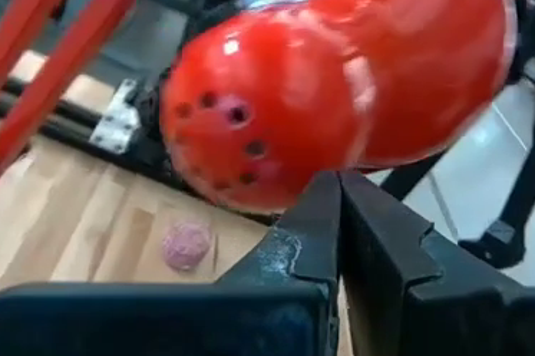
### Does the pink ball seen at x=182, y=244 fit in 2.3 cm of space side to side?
no

